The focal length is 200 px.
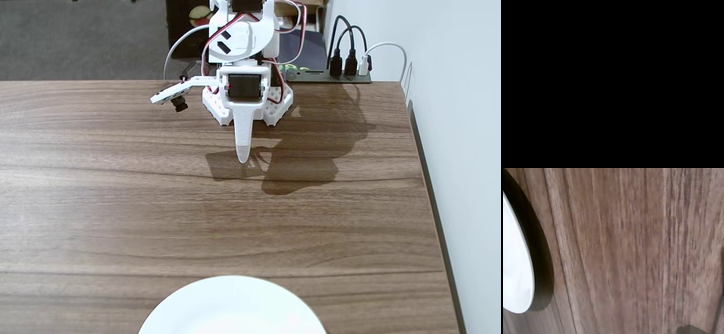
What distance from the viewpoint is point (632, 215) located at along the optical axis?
12.4 centimetres

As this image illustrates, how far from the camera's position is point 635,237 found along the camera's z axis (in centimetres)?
12.7

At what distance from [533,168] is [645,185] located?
4.05 inches

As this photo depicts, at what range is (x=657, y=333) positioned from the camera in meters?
0.136

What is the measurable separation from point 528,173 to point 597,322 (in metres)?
0.140

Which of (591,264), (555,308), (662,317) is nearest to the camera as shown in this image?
(662,317)

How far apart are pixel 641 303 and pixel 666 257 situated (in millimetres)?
42

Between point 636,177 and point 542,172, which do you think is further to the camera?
point 542,172

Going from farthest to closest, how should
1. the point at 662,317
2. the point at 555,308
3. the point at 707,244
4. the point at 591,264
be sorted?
the point at 555,308
the point at 591,264
the point at 662,317
the point at 707,244

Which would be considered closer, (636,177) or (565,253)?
(636,177)

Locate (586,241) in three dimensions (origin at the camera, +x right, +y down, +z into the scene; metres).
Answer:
(-0.021, -0.007, 0.156)

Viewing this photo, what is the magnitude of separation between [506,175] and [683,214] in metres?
0.170

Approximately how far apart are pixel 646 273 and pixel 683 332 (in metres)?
0.046

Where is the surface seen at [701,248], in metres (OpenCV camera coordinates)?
(0.046, -0.001, 0.102)

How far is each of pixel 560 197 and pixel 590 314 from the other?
0.343ft

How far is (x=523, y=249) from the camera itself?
0.557ft

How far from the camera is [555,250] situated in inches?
7.33

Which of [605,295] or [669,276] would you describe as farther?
[605,295]

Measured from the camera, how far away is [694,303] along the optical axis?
0.112 metres

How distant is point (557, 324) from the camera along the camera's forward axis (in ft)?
0.754

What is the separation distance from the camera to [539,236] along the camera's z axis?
0.638 feet

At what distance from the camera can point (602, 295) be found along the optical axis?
0.534 feet

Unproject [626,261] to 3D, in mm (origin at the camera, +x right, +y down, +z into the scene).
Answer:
(9, 8, 137)
